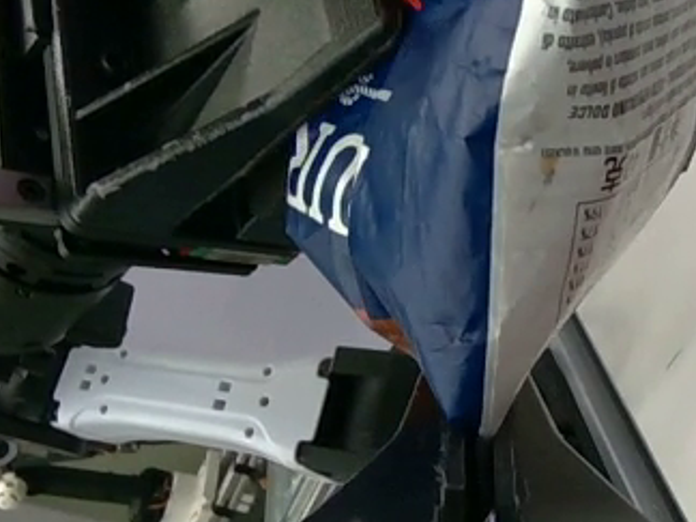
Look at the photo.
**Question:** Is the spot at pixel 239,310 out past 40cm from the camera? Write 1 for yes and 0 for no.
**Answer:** 1

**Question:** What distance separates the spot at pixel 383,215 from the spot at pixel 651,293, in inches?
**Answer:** 15.2in

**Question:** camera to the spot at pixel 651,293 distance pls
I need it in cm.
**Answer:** 46.9cm

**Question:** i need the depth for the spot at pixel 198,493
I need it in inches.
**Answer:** 59.9in

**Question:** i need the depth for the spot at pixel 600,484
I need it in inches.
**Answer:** 3.5in

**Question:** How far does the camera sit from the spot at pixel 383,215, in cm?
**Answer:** 12.5cm

